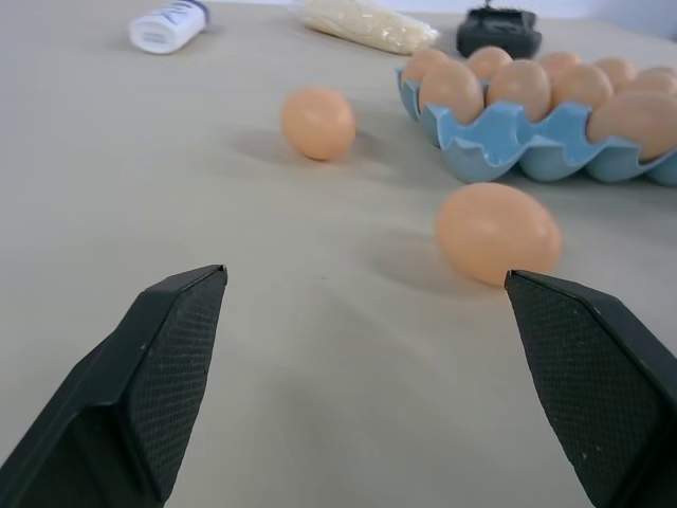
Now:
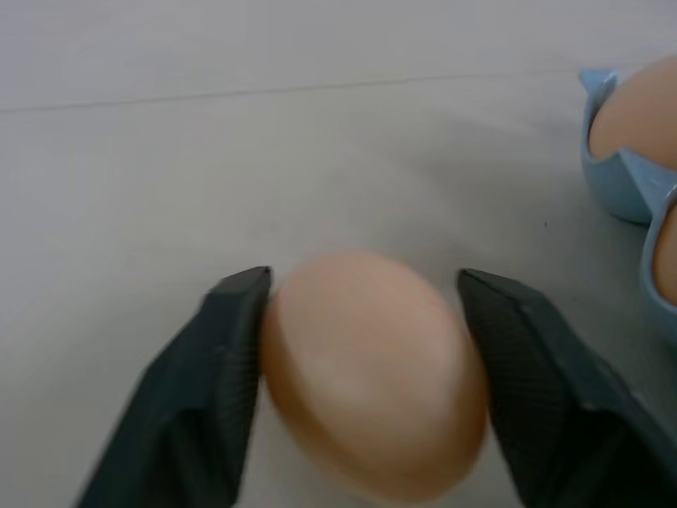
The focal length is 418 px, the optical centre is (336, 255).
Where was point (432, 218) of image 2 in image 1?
[361, 126]
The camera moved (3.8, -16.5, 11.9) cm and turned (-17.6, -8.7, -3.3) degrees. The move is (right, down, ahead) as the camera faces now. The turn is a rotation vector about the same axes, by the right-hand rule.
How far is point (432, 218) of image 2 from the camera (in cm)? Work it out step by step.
Same point in image 1: (361, 126)
Lens distortion: small
With the camera's turn undone = (361, 126) rotated by (17.6, 8.7, 3.3) degrees = (449, -37)
Shift in y = -37 − 218 = -255 px
Pixels from centre = -37 − 255 = -292 px
Depth = (focal length × move down − pixels from centre × move ahead) / shift = (418 × (-16.5) − (-292) × 11.9) / (-255) = (-6897 − (-3474.8)) / (-255) = -3422.2 / (-255) = 13.4 cm
